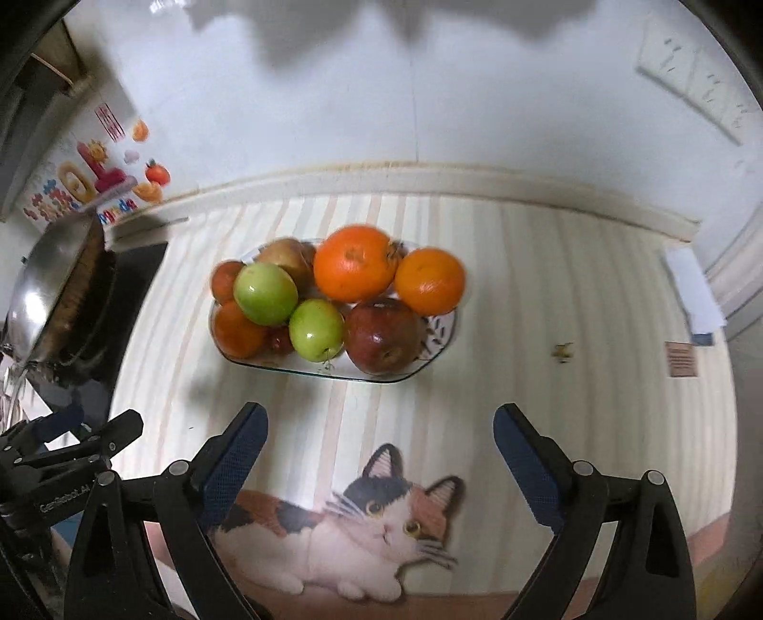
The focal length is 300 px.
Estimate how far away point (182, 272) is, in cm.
39.4
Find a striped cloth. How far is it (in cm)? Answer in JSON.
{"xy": [548, 286], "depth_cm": 30.7}
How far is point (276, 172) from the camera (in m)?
0.39
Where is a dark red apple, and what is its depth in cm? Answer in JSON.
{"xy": [384, 336], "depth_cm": 23.5}
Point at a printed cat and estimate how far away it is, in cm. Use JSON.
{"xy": [362, 534], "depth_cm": 22.2}
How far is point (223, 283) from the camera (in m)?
0.29
